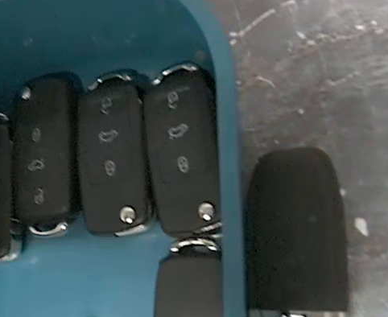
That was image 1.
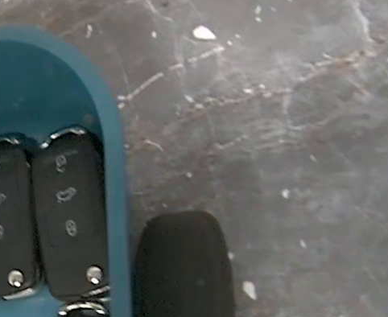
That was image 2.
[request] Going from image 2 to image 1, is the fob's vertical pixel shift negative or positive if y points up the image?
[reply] Positive.
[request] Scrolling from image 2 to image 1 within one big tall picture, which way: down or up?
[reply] Down.
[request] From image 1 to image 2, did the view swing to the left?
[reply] No.
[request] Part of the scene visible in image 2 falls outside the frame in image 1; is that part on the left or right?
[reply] Right.
